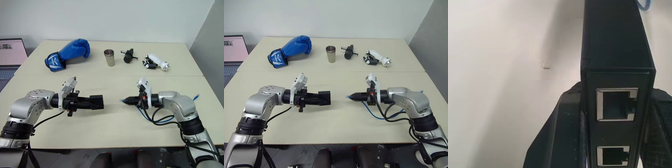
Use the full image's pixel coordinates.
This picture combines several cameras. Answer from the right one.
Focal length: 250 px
Please tell me the depth of the small black box seen at (x=616, y=77) as seen from the camera.
7.0 cm
Which is the more distant of the spot at pixel (x=548, y=127) and the spot at pixel (x=469, y=96)?
The spot at pixel (x=469, y=96)
Along the viewing direction, how far away is the spot at pixel (x=618, y=154)?
8.8 cm
How far is the spot at pixel (x=653, y=148) from where the picture was taken?
7.2 cm
